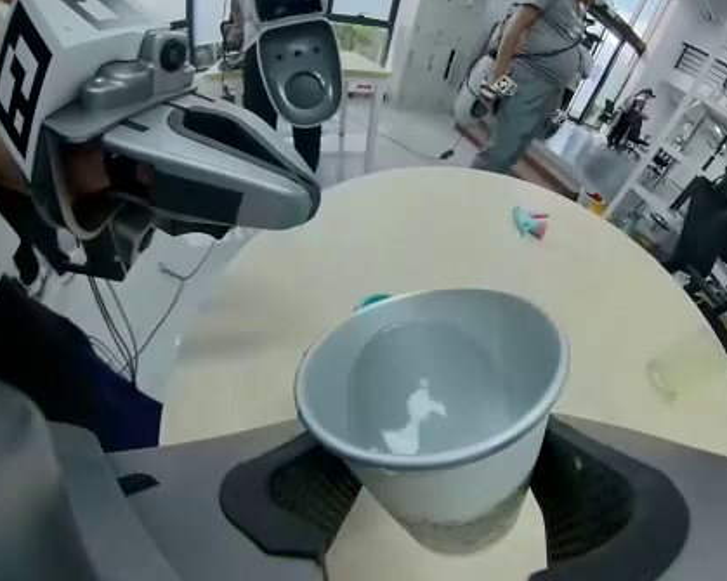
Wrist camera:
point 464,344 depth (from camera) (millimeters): 90
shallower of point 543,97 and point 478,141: point 543,97
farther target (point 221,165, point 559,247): point 559,247
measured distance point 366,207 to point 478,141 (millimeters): 2985
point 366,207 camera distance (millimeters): 415
